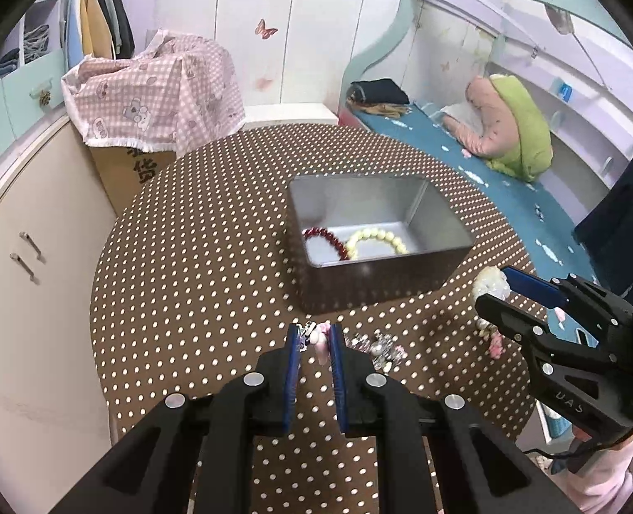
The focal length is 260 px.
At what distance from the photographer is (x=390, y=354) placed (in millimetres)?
185

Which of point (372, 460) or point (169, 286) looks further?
point (169, 286)

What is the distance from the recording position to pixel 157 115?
1.947 feet

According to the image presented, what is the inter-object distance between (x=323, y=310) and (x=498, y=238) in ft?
0.933

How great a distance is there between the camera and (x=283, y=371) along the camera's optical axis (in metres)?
0.080

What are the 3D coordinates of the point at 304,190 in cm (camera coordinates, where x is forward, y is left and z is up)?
(22.0, 1.1, 5.8)

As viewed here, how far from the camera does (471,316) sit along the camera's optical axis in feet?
0.725

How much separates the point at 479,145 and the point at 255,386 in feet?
5.133

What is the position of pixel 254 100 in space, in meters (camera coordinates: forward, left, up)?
(1.328, 0.376, 0.958)

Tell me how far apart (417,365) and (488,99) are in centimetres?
158.2

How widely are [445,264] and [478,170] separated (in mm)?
1230

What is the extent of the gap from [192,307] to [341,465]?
0.174m

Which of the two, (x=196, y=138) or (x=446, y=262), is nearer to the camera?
(x=446, y=262)

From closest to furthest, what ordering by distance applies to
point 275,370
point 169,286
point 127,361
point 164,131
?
1. point 275,370
2. point 127,361
3. point 169,286
4. point 164,131

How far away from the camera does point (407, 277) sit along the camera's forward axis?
19.5 centimetres

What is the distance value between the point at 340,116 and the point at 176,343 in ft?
5.513

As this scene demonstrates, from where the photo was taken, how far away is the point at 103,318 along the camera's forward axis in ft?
0.587

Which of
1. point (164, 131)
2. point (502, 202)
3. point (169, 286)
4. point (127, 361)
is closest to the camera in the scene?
point (127, 361)

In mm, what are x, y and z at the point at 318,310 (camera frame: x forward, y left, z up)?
(204, -2, -43)

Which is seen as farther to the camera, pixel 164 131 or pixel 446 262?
pixel 164 131

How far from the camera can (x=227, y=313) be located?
0.202 m

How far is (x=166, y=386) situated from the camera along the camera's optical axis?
0.155 metres

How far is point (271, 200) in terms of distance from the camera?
295mm
